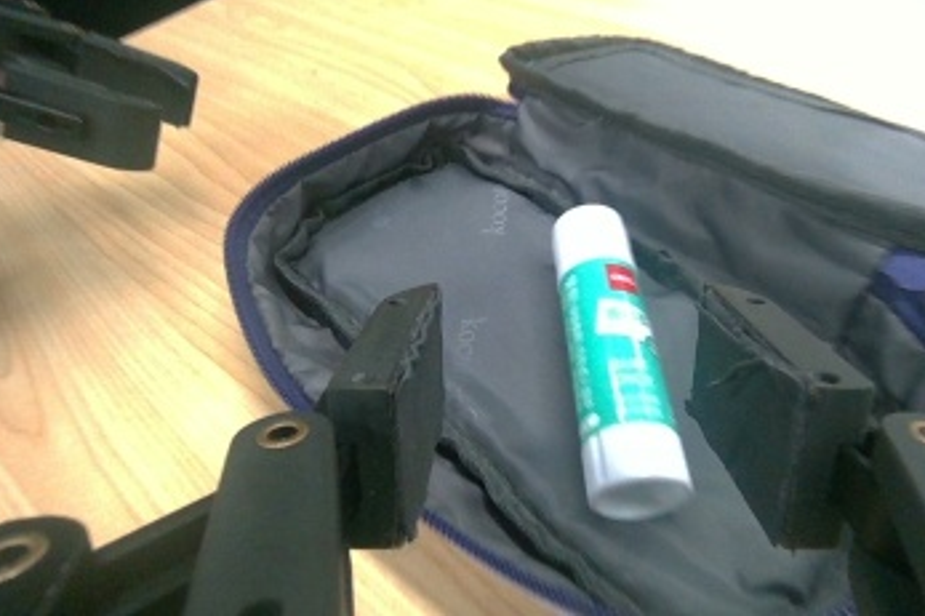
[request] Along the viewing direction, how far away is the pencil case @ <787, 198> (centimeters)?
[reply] 17.4
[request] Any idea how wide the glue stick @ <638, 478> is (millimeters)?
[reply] 23
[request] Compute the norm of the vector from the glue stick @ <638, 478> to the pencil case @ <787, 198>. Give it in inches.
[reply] 3.9
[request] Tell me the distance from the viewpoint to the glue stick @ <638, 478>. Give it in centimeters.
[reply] 13.3
